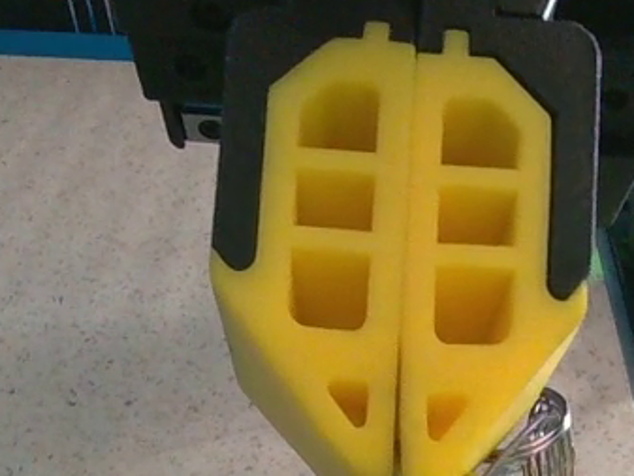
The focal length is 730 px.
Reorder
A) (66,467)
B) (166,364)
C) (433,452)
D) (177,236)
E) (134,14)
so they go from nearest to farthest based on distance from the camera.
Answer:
(433,452)
(134,14)
(66,467)
(166,364)
(177,236)

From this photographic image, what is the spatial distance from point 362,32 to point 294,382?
0.049 metres

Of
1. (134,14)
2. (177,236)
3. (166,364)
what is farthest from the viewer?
(177,236)

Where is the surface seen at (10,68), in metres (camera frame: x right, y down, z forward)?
(-0.280, -0.154, 0.719)

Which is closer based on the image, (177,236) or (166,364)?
(166,364)

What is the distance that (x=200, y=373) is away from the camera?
43.4 cm

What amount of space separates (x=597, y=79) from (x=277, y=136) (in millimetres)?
44

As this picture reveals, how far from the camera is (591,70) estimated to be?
0.327 feet

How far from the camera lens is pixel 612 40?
0.443 feet

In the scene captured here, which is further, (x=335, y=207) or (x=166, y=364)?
(x=166, y=364)

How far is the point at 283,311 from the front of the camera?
93mm

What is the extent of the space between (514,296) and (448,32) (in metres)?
0.038

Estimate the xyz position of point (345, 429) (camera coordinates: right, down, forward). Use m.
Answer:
(0.004, 0.024, 0.089)

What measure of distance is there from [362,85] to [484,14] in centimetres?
2.0

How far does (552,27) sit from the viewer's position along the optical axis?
102mm

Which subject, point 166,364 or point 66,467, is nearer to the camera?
point 66,467

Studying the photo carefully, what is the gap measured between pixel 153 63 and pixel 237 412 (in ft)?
0.983

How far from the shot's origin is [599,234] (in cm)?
50.7

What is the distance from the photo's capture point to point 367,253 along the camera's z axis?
9.4 cm

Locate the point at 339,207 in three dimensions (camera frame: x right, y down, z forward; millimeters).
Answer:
(3, -4, 101)

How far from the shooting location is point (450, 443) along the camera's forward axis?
0.088 meters

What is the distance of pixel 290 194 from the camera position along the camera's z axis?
97 millimetres

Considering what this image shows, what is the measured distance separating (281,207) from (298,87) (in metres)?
0.017
